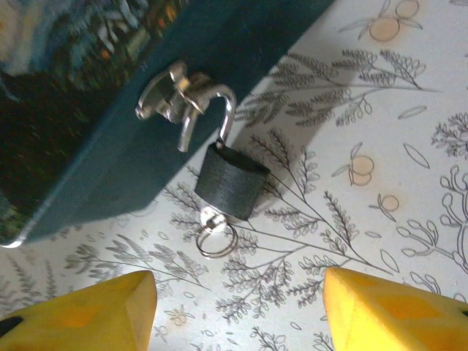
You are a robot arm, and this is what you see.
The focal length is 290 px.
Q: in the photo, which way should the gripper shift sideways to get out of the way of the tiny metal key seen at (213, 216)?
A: Right.
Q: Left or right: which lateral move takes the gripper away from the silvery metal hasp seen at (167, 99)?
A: Right.
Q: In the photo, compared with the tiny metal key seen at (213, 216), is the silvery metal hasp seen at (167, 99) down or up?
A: Up.
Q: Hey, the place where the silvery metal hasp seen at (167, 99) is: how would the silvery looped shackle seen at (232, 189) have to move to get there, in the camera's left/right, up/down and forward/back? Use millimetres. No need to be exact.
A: Left by 22 mm, up by 32 mm, back by 37 mm.
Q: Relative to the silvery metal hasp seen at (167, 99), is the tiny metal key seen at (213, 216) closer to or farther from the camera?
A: Farther.
